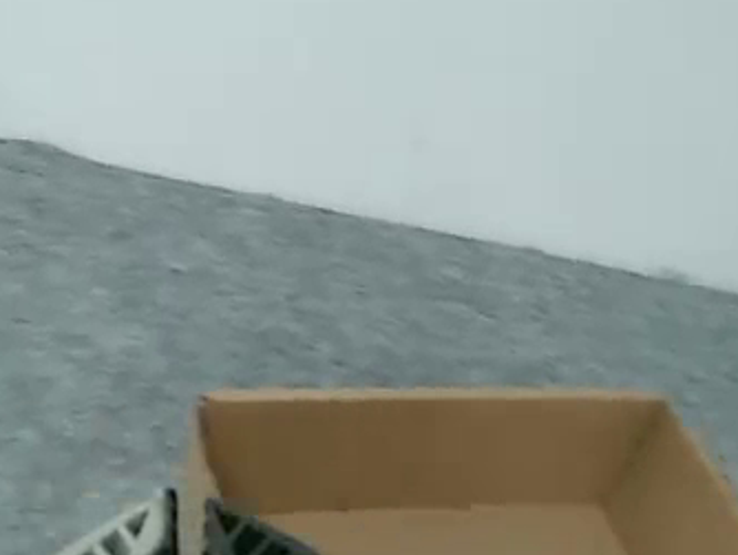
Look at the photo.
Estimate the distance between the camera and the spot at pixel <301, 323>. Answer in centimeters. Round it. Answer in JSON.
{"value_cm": 47}
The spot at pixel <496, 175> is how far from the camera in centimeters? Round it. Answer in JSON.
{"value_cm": 55}
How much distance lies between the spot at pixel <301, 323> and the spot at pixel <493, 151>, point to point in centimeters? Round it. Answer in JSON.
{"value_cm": 15}
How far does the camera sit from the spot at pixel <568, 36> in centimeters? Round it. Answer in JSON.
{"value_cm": 50}
